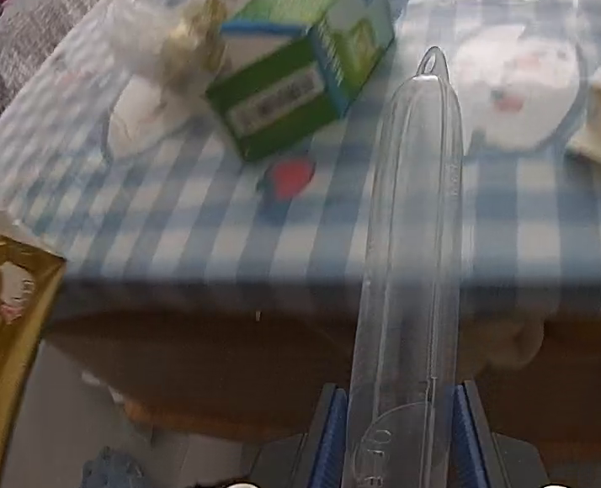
**Question:** What's the distance between the surface at (150, 153) and the surface at (215, 164)?
**Answer:** Around 5.0 cm

**Question:** Camera distance of the surface at (110, 273)?
**Answer:** Around 22.6 cm

**Question:** farther from camera: the surface at (509, 86) than the surface at (598, 94)?
**Answer:** Yes

**Question:** Is the surface at (194, 142) in excess of 40 cm from the lens?
**Answer:** No

**Question:** Work out how far the surface at (215, 164) is from the camera's viewpoint.
**Answer:** Around 24.4 cm

**Question:** distance camera the surface at (29, 421)
**Answer:** Around 79.5 cm

**Question:** Report the depth value at the surface at (150, 153).
**Answer:** Around 27.0 cm

